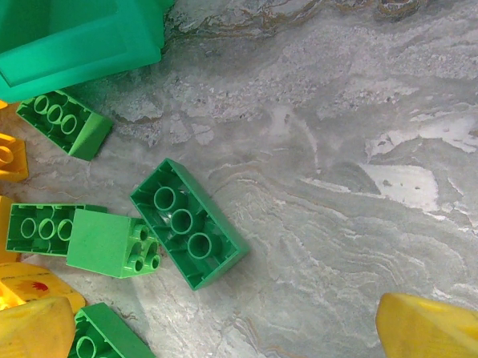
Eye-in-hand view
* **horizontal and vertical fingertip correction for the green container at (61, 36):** left: 93 mm, then up: 77 mm
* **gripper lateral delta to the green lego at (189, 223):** left: 18 mm
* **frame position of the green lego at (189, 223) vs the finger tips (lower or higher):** higher
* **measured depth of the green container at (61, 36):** 179 mm
